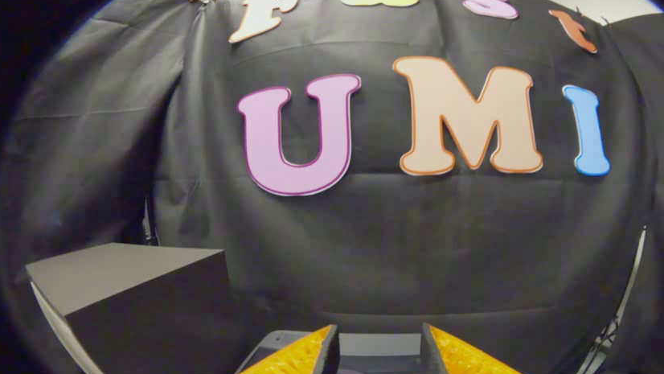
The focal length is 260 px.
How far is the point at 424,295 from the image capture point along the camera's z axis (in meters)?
0.52

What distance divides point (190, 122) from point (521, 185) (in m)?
0.85

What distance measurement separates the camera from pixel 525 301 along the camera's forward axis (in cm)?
46.1

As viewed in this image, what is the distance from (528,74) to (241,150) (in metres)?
0.74

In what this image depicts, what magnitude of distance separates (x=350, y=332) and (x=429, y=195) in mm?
422

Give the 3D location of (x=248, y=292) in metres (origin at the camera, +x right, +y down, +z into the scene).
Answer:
(-0.242, 0.315, 0.647)

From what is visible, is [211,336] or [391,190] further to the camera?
[391,190]

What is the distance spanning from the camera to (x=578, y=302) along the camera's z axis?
43.2cm

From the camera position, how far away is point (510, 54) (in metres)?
0.47

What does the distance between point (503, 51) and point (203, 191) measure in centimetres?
86.1

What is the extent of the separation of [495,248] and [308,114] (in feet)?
1.77

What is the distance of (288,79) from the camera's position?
585 mm

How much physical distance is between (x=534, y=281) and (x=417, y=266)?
1.027 ft

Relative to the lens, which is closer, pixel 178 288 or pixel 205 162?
pixel 178 288

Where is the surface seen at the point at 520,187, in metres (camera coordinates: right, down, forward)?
(0.404, -0.015, 0.469)

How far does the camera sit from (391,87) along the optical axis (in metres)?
0.52

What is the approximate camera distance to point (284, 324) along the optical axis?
2.026 feet

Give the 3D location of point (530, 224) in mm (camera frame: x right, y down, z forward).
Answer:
(444, 83, 465)

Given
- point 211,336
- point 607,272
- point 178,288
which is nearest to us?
point 178,288

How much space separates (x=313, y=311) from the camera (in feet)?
1.93

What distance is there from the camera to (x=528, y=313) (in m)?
0.46

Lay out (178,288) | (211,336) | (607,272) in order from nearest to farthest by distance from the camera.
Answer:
(178,288) → (211,336) → (607,272)

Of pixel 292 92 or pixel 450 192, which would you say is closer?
pixel 450 192
